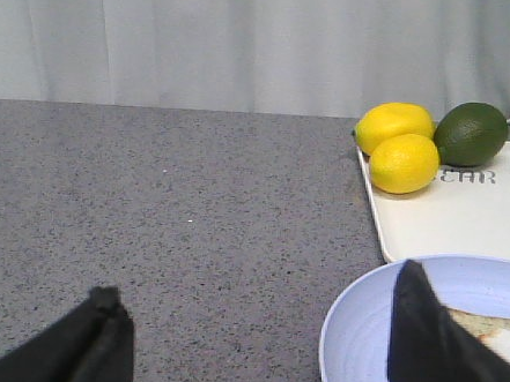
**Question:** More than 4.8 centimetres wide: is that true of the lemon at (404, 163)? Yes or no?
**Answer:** yes

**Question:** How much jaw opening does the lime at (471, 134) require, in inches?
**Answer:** 2.8 inches

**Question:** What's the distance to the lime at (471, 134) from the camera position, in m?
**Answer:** 0.574 metres

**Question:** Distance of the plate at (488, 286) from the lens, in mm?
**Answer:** 410 millimetres

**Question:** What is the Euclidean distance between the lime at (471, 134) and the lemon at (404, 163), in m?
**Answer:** 0.097 metres

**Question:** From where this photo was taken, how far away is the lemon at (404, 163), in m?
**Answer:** 0.526 metres

